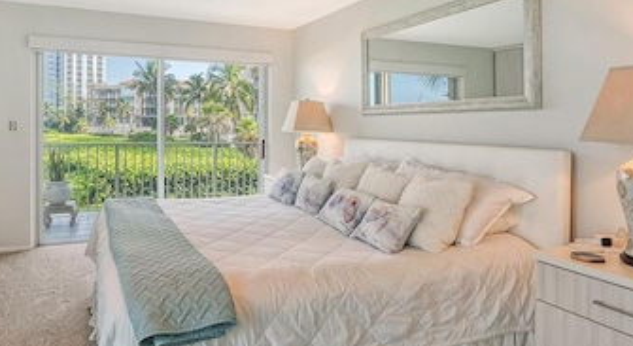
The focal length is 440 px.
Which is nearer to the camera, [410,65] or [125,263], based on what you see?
[125,263]

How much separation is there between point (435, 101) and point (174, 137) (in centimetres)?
292

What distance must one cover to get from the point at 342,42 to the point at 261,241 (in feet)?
8.58

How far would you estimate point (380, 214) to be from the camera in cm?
244

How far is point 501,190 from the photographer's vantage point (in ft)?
8.37

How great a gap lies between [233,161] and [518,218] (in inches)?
136

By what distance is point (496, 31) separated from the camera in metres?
2.88

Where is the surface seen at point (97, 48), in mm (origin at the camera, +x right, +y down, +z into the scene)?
(-2255, -1280, 4135)

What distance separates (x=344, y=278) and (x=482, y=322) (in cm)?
73

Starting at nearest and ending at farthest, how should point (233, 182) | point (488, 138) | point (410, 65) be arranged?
point (488, 138) → point (410, 65) → point (233, 182)

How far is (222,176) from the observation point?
531 centimetres

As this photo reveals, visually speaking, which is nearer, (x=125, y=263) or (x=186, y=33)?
(x=125, y=263)

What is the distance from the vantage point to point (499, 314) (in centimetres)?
225

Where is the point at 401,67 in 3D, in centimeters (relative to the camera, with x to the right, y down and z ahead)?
(68, -89, 366)

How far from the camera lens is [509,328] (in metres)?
2.29

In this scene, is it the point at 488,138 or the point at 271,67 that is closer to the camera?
the point at 488,138

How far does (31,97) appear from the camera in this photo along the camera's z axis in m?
3.96

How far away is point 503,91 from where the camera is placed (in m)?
2.86

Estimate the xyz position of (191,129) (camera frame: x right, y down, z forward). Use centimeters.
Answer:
(-148, -52, 495)

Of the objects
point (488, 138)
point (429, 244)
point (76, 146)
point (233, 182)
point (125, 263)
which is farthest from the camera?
point (233, 182)

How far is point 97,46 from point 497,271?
402 cm

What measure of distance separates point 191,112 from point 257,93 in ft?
2.78

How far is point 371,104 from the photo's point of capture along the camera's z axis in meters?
4.02
